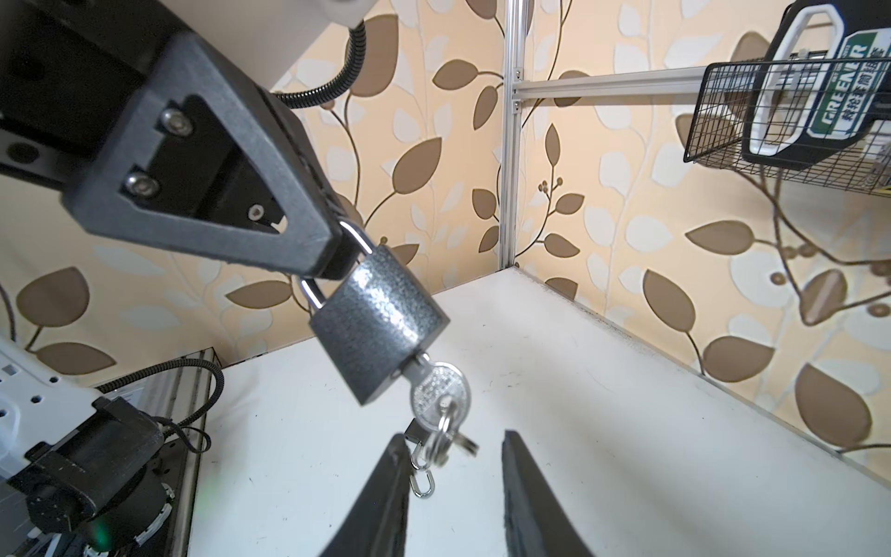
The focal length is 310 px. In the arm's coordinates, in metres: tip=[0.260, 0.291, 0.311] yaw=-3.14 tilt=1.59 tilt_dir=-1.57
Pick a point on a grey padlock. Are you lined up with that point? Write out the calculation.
Grey padlock: pixel (378, 321)
Going straight down, the gripper lands at: (453, 449)
Gap right in the image ≈ -0.019 m
Gap up in the image ≈ 0.006 m
Image right, in the arm's axes = (cos(yaw), sin(yaw)) = (cos(-3.14), sin(-3.14)) = (-1.000, -0.002)
Image up, in the arm's axes = (-sin(yaw), cos(yaw)) = (0.002, -1.000)
Move = gap right * image right + gap up * image up = -0.019 * (-1.000, -0.002) + 0.006 * (0.002, -1.000) = (0.019, -0.006) m
New position = tip + move = (0.260, 0.291) + (0.019, -0.006) = (0.279, 0.285) m
Distance to move = sqrt(0.019^2 + (-0.006)^2) = 0.01992 m
Lined up (within 0.02 m)? 0.01992 < 0.02, so yes
